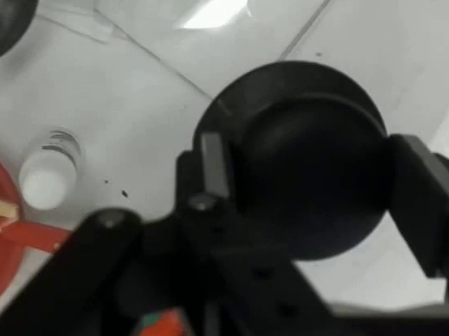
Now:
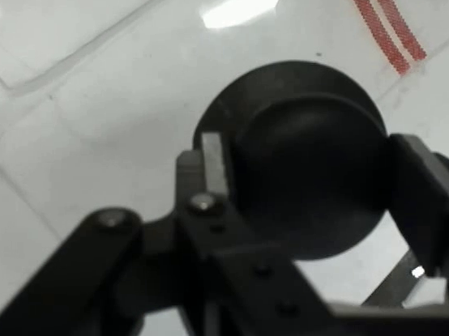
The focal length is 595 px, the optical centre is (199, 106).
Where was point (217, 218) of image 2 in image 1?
on the gripper
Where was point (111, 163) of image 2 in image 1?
hidden
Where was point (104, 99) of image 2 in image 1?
hidden
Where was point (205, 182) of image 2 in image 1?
on the gripper
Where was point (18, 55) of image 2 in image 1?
[227, 84]
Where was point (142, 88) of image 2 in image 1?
hidden
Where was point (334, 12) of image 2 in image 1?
out of view
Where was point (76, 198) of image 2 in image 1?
hidden
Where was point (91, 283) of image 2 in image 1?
on the gripper
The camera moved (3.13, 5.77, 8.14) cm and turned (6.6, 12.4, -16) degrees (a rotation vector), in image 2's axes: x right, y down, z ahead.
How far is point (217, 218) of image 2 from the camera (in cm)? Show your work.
Match in image 1: it moves with the camera, so can't triangulate
Depth ≈ 12.1 cm
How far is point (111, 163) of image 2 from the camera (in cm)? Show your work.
Match in image 1: hidden, so can't triangulate
Depth ≈ 38.1 cm
